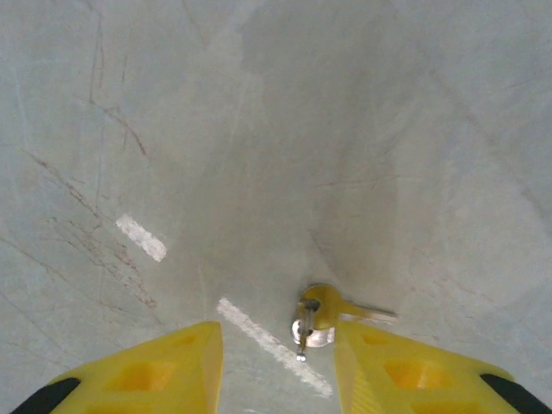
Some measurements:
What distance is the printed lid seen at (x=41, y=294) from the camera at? Not in view
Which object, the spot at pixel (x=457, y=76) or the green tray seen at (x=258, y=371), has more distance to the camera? No green tray in this image
Find a key. Give the pixel, then the depth in inches. (x=332, y=312), 4.1 inches
Distance of the spot at pixel (x=188, y=145) from the lens? 3.6 inches
